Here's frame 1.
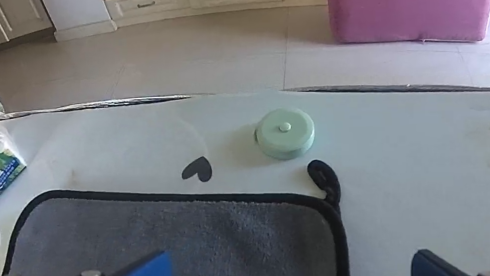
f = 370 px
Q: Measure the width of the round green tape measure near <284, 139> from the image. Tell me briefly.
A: 5.2 cm, roughly.
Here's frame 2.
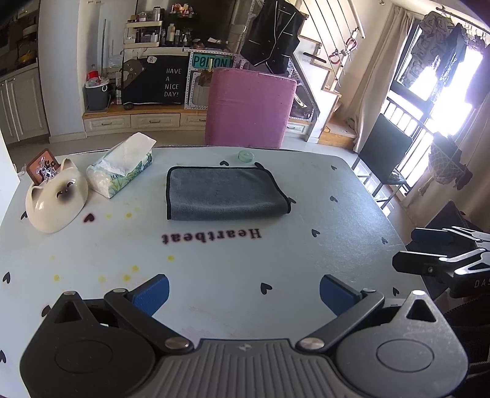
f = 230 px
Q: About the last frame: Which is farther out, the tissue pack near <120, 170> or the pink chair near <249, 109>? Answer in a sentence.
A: The pink chair sits farther back.
